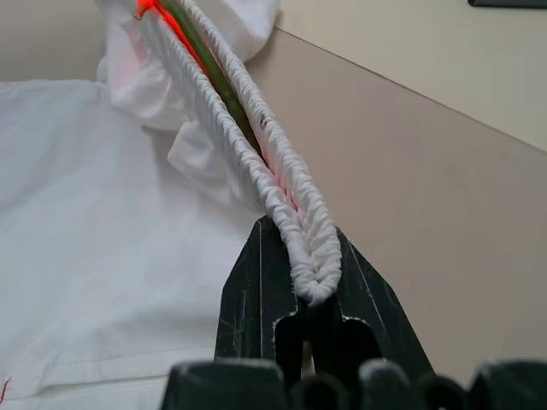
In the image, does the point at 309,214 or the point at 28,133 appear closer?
the point at 309,214

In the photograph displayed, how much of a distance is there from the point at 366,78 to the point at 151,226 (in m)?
0.261

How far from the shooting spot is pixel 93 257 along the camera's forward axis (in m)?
0.217

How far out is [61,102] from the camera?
30.7 cm

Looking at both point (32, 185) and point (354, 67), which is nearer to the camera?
point (32, 185)

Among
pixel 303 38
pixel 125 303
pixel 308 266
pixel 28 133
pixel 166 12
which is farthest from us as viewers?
pixel 303 38

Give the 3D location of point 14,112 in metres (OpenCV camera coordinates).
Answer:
(-0.231, -0.082, 0.302)

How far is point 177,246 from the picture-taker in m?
0.222

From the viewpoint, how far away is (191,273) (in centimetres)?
20.9

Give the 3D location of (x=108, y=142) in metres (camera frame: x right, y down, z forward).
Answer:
(-0.133, -0.050, 0.277)

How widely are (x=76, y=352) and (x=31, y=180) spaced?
146 millimetres

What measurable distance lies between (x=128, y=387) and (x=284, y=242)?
0.153m

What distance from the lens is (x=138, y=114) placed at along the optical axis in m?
0.205

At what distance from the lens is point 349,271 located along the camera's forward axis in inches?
2.58

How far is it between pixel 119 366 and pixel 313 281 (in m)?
0.161

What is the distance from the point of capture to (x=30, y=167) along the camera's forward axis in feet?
0.858

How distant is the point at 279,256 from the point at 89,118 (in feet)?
0.949

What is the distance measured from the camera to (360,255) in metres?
0.069

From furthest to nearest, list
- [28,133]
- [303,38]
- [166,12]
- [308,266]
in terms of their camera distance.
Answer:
1. [303,38]
2. [28,133]
3. [166,12]
4. [308,266]

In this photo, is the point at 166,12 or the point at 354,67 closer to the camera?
the point at 166,12

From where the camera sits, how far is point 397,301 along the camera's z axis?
0.206 feet

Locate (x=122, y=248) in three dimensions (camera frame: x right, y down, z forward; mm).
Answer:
(-97, 30, 222)

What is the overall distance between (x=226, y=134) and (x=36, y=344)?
173mm
